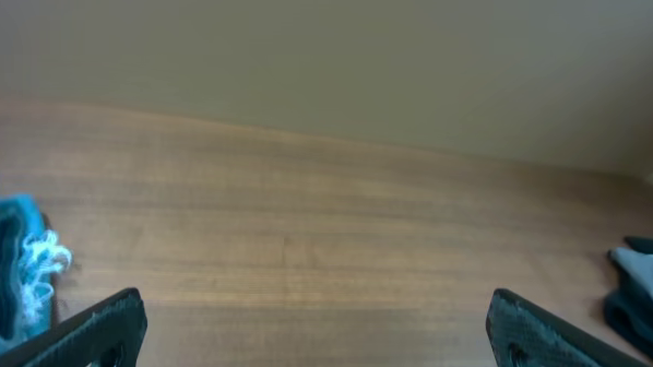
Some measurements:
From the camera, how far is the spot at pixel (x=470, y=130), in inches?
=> 28.8 inches.
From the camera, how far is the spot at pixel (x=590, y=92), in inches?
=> 28.1 inches.
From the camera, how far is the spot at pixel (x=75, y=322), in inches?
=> 2.8 inches.
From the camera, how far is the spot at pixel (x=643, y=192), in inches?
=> 33.1 inches.
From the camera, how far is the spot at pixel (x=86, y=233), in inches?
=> 14.7 inches.
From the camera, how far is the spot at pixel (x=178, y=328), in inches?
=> 12.4 inches.
